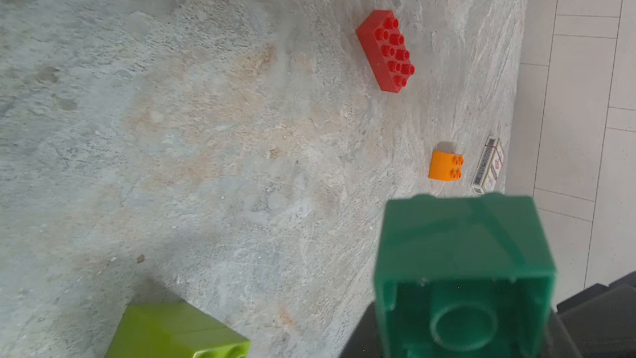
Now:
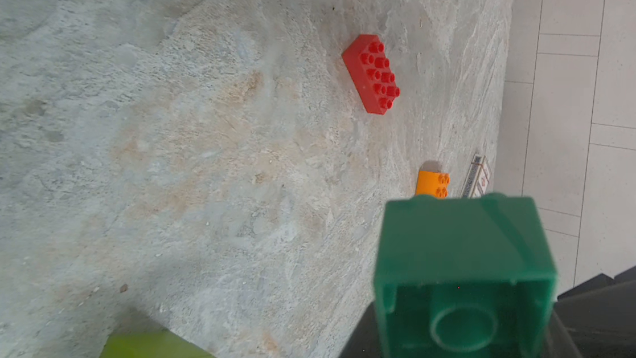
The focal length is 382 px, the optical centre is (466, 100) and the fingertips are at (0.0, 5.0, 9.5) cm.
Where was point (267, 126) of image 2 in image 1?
[281, 101]
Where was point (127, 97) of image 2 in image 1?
[140, 67]
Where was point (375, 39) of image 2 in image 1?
[390, 14]
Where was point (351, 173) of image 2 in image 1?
[365, 151]
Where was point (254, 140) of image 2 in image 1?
[268, 115]
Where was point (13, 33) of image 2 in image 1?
out of view
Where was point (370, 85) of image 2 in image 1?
[385, 62]
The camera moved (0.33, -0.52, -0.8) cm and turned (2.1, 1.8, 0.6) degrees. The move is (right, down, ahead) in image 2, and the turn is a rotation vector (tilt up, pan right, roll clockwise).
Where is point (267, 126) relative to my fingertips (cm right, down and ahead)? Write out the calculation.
In image 1: (281, 101)
Lens distortion: small
Corrected for the turn = (281, 101) rotated by (-2.1, -1.8, -0.6) degrees = (266, 117)
Parallax in y = 117 - 126 = -9 px, too small to triangulate
Depth by eye ~ 25.7 cm
Right of the camera ~ -13.3 cm
Down from the camera ~ 1.6 cm
From the fingertips = (right, down, depth) - fingertips = (-13.3, 1.6, 25.7) - (0.0, 5.0, 9.5) = (-13.3, -3.4, 16.2) cm
Between the fingers? no
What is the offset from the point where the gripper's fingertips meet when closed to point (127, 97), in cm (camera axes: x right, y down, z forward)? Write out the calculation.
In image 1: (140, 67)
Lens distortion: small, but non-square pixels can throw off triangulation
Depth by eye ~ 18.3 cm
Right of the camera = (x - centre x) * depth / focal length = (127 - 466) * 18.3 / 382 = -16.2 cm
Down from the camera = (y - centre y) * depth / focal length = (97 - 100) * 18.3 / 382 = -0.1 cm
From the fingertips = (right, down, depth) - fingertips = (-16.2, -0.1, 18.3) - (0.0, 5.0, 9.5) = (-16.2, -5.1, 8.8) cm
Between the fingers? no
